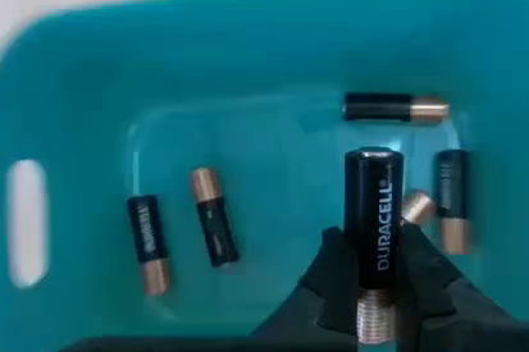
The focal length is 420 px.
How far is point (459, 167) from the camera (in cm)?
19.8
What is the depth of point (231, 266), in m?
0.211
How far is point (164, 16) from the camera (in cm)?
14.6
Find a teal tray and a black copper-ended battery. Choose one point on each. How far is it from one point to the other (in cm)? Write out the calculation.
Teal tray: at (149, 88), depth ~ 19.2 cm
Black copper-ended battery: at (223, 252), depth ~ 20.0 cm
Difference across the image ~ 8.4 cm
Depth difference = 20.0 - 19.2 = 0.8 cm
Straight-line distance = sqrt(difference across the image**2 + depth difference**2) = sqrt(8.4**2 + 0.8**2) = 8.4 cm
